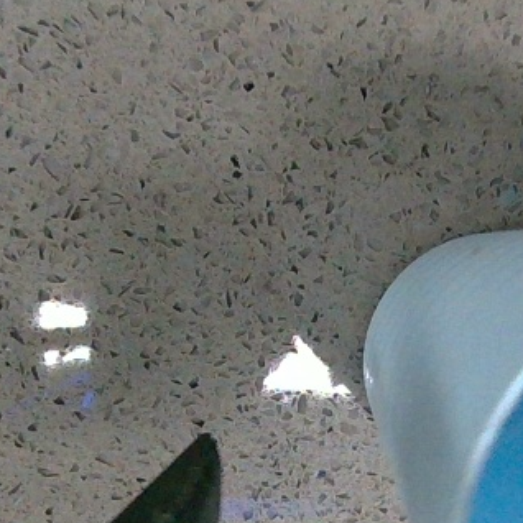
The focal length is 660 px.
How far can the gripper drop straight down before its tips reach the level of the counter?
58 mm

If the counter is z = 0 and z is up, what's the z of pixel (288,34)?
0 mm

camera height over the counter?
148 mm

